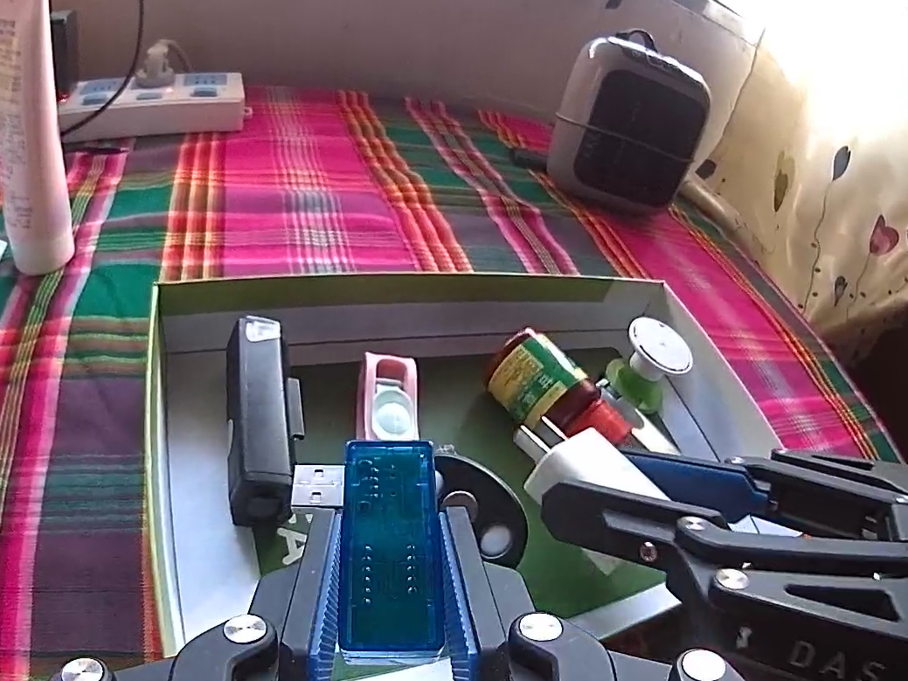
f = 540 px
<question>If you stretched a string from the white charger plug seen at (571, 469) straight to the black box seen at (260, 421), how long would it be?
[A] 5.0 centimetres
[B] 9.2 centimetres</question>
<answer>[B] 9.2 centimetres</answer>
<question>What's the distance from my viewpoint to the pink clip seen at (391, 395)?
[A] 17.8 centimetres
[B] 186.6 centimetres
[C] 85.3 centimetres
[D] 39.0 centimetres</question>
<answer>[A] 17.8 centimetres</answer>
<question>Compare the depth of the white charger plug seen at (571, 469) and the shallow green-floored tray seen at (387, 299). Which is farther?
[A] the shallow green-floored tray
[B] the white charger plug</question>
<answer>[A] the shallow green-floored tray</answer>
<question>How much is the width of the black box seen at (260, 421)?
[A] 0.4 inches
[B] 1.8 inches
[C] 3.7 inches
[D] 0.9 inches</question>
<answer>[D] 0.9 inches</answer>
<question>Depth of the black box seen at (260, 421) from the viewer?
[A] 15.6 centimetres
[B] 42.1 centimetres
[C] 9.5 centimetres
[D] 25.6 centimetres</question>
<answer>[A] 15.6 centimetres</answer>
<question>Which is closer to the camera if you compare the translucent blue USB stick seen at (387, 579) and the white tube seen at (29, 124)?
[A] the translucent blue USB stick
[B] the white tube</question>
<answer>[A] the translucent blue USB stick</answer>
